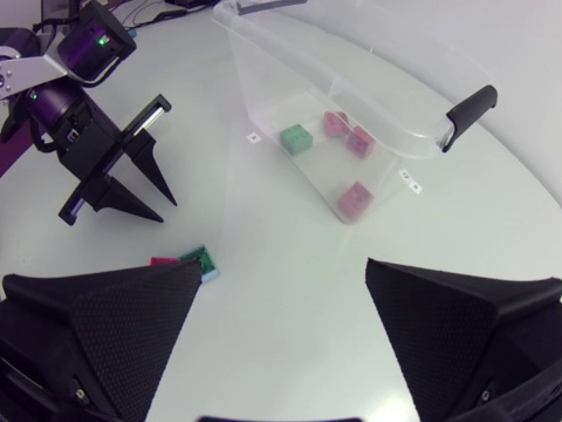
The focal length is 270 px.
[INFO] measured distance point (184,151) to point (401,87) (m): 0.31
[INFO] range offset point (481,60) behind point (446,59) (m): 0.11
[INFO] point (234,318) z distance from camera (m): 0.25
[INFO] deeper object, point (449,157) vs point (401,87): point (449,157)
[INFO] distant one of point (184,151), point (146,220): point (184,151)
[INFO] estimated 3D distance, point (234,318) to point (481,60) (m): 0.57
